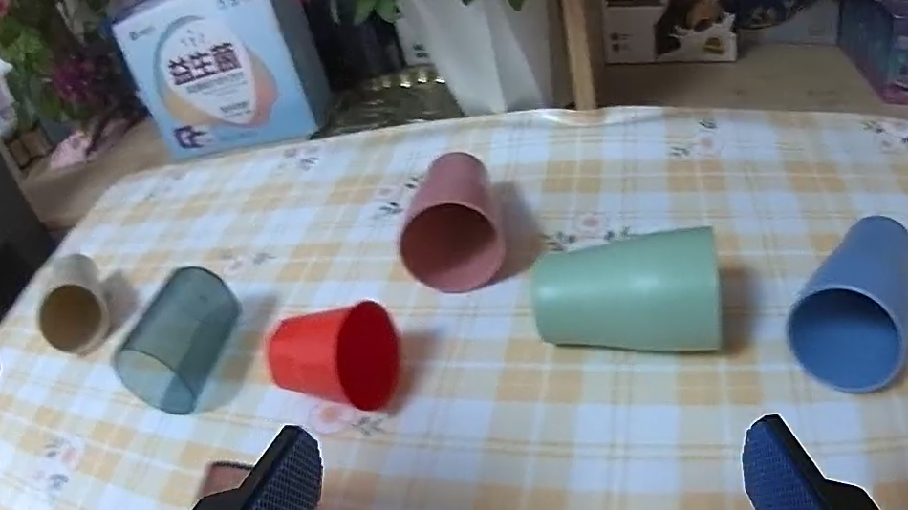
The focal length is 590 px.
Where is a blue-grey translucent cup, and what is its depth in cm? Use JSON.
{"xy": [852, 314], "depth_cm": 31.9}
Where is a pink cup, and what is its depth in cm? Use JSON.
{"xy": [453, 237], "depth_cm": 43.1}
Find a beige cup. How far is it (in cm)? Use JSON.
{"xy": [71, 314], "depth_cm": 43.6}
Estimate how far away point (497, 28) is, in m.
0.510
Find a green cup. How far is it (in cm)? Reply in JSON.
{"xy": [644, 293], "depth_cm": 30.9}
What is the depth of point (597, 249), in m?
0.333
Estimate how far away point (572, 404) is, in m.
0.327
